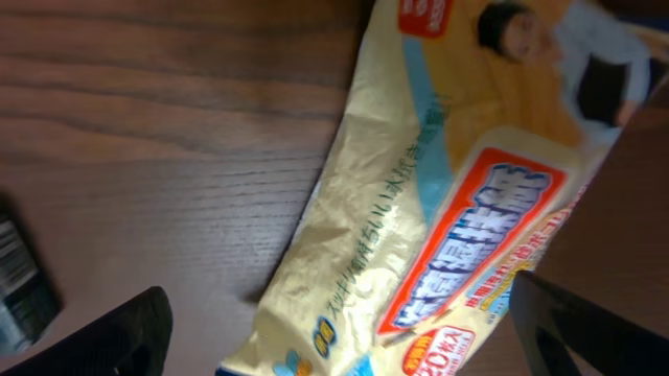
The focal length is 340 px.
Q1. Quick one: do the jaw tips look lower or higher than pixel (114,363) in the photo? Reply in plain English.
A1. In the photo, the jaw tips appear higher than pixel (114,363).

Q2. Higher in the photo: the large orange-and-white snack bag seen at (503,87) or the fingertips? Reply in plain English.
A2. In the photo, the large orange-and-white snack bag seen at (503,87) appears higher than the fingertips.

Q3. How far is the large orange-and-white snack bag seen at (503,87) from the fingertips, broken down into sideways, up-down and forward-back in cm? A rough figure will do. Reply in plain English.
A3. 5 cm right, 6 cm up and 3 cm forward, relative to the hand.

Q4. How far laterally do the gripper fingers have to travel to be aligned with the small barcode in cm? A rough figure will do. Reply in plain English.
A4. 15 cm left, roughly.

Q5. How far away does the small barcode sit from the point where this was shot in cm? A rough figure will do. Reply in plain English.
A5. Looks like 16 cm.

